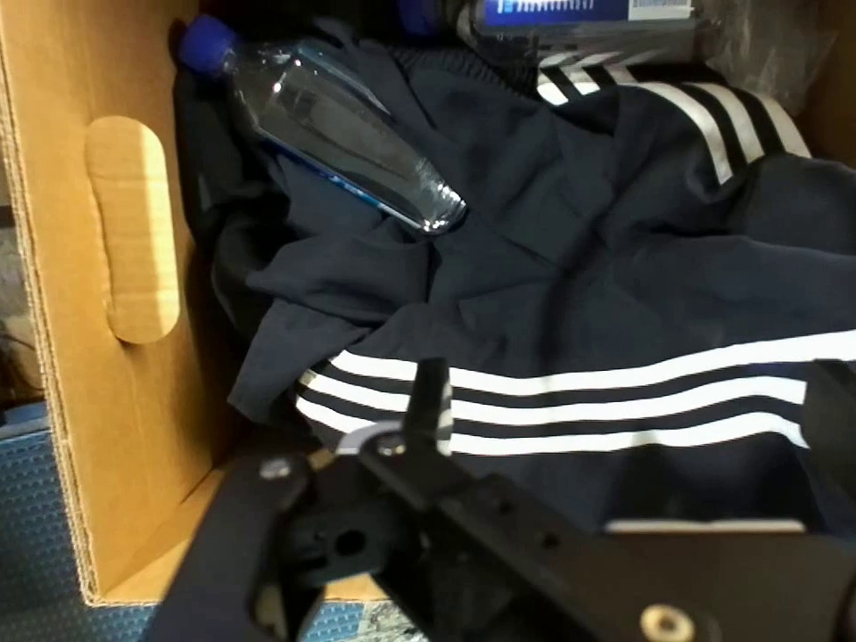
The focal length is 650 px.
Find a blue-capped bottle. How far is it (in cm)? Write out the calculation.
Location: (305, 105)
Opposite edges: (292, 155), (363, 84)
Size in the image = √((363 − 292)² + (155 − 84)²) = 100 px
Actual size ≈ 5.9 cm
Depth = focal length × actual size ÷ size in the image = 650 × 5.9 ÷ 100 = 38.4 cm
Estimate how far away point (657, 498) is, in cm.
34.7
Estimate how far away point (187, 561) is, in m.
0.088
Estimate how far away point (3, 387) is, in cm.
144.5
